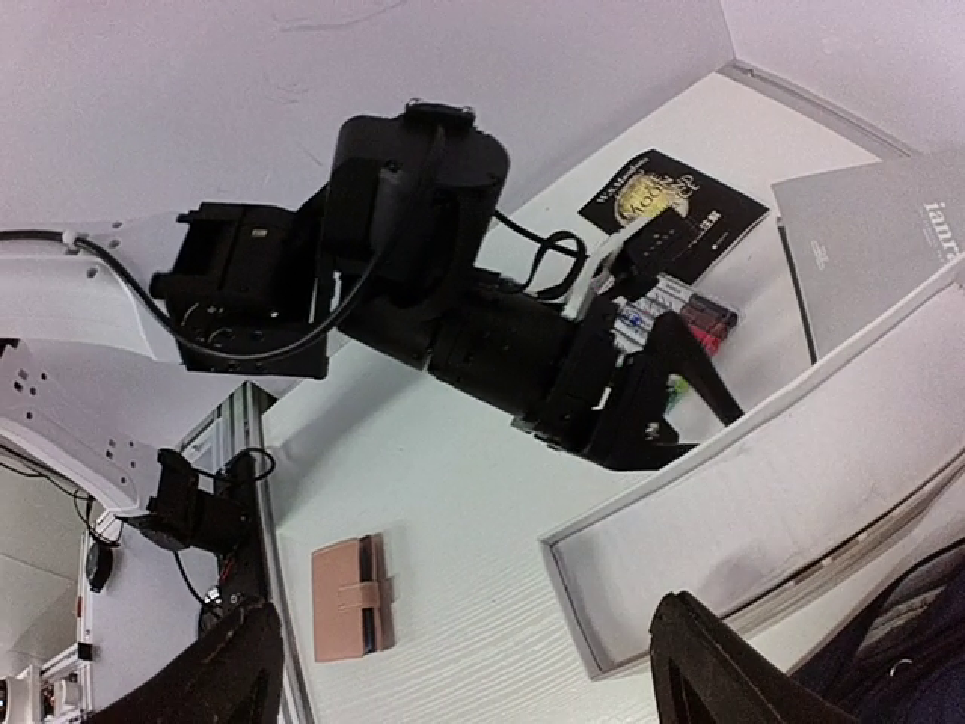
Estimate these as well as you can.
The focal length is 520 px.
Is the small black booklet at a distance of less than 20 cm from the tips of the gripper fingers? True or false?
False
